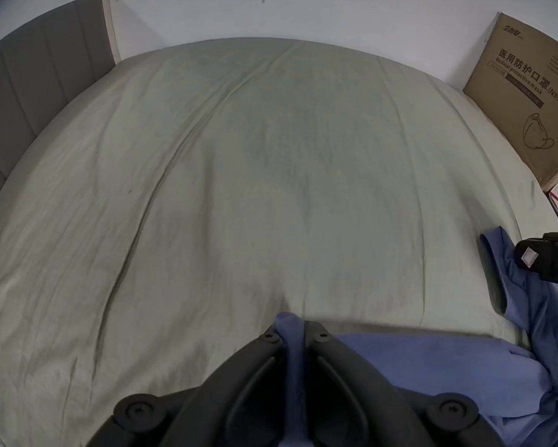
Query: How far into the scene is the blue shirt located at column 424, row 368, counting from the camera? I need it in metres. Return JSON.
Result: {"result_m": 0.119}
Query: Give the depth of the surface at column 397, row 268 relative to the camera. I need it in metres. Return JSON.
Result: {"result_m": 0.160}
